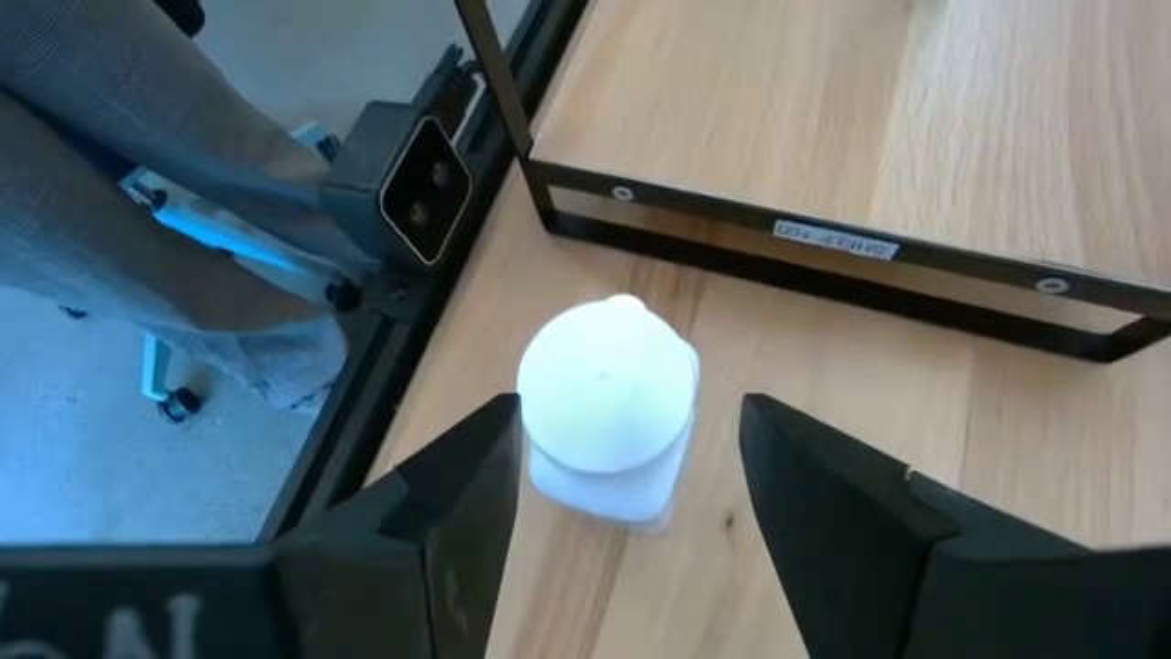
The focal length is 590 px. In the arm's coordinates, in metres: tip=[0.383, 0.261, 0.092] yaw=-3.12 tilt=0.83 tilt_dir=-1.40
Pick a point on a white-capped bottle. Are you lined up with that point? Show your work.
White-capped bottle: pixel (606, 396)
Spot straight below the gripper: (647, 443)
Offset right in the image ≈ -0.008 m
Offset up in the image ≈ 0.010 m
Image right, in the arm's axes = (cos(yaw), sin(yaw)) = (cos(-3.12), sin(-3.12)) = (-1.000, -0.022)
Image up, in the arm's axes = (-sin(yaw), cos(yaw)) = (0.022, -1.000)
Move = offset right × image right + offset up × image up = -0.008 × (-1.000, -0.022) + 0.010 × (0.022, -1.000) = (0.008, -0.010) m
New position = tip + move = (0.383, 0.261) + (0.008, -0.010) = (0.391, 0.251) m
Distance to move = √(0.008² + (-0.010)²) = 0.013 m
Lined up (within 0.02 m)? 0.013 < 0.02, so yes
